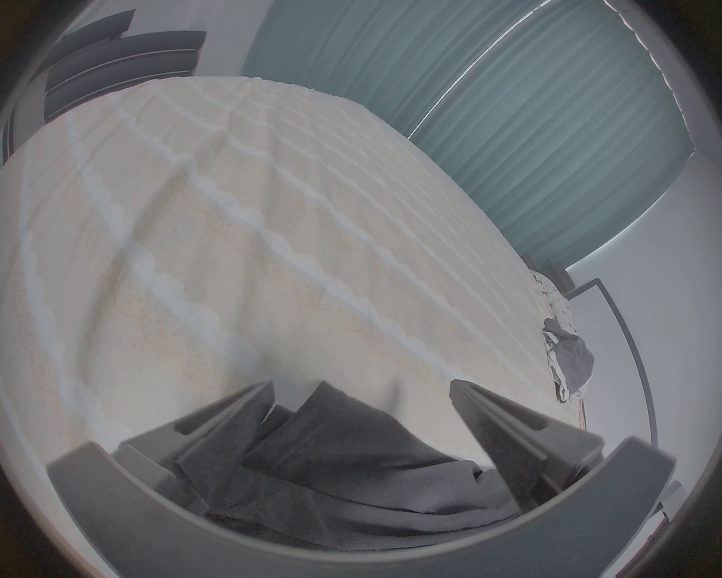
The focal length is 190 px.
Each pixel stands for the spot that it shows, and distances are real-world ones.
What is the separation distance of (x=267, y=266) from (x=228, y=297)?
0.033 meters

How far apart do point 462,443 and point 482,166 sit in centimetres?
154.0

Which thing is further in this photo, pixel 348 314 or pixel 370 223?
pixel 370 223

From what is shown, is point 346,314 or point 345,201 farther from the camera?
point 345,201

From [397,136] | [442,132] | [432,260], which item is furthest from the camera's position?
[442,132]

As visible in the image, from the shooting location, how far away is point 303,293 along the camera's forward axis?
0.129m

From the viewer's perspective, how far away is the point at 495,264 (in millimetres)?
477

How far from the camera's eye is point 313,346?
11.6 centimetres

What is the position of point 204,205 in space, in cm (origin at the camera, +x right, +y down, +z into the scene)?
(-11.4, -6.2, 11.4)

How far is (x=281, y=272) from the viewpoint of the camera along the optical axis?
127mm

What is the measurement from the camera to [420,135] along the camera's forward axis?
3.492ft

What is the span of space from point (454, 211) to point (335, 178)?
40.8 cm

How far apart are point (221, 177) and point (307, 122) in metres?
0.274

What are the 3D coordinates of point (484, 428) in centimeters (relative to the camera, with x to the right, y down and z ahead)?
(5.1, 5.8, 6.1)

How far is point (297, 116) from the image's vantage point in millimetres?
288

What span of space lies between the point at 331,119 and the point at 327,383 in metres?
0.539

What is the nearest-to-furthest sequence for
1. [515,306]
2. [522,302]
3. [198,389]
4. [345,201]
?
[198,389]
[345,201]
[515,306]
[522,302]

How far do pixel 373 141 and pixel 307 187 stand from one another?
0.390 m

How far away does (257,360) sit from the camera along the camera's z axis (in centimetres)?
9.4

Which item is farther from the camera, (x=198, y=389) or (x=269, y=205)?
(x=269, y=205)

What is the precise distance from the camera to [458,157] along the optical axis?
1.081m

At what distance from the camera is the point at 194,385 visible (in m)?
0.070

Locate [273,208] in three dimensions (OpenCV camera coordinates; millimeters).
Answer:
(-72, -67, 148)
